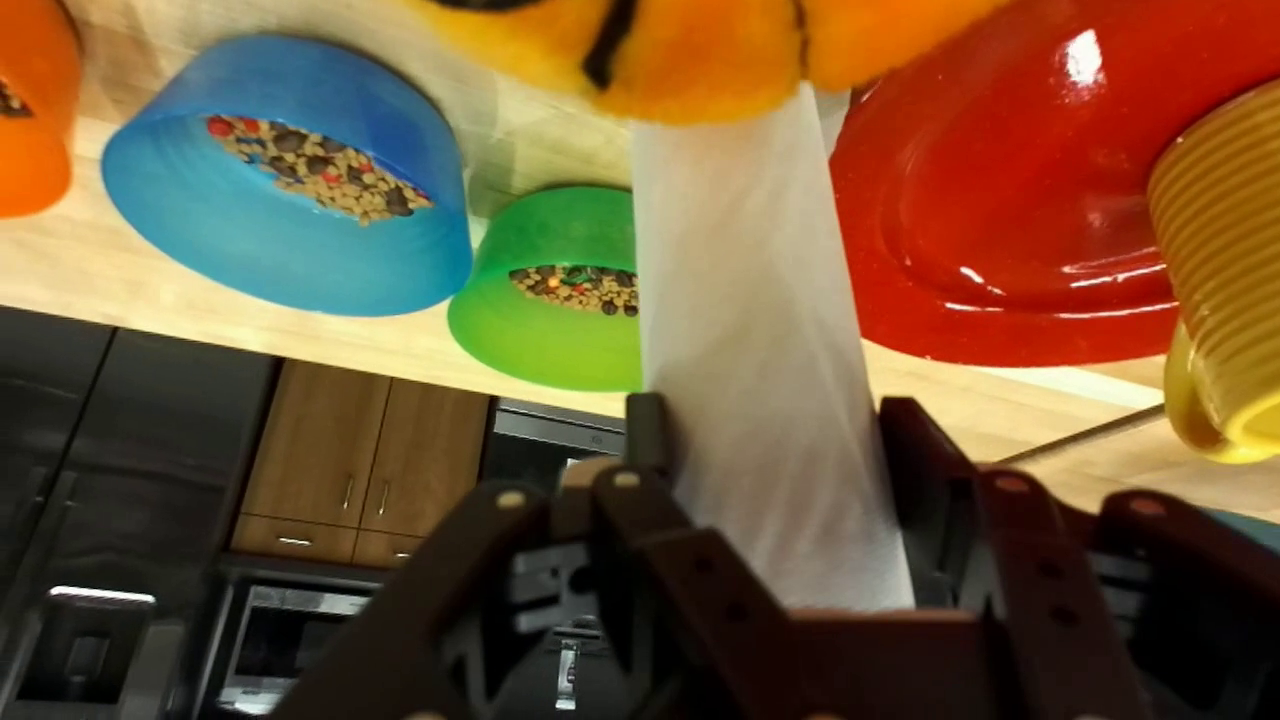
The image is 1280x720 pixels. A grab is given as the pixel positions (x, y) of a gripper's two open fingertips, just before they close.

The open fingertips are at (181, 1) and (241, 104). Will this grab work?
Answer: Yes

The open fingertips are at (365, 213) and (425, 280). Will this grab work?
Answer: Yes

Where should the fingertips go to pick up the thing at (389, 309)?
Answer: [[108, 75], [193, 118]]

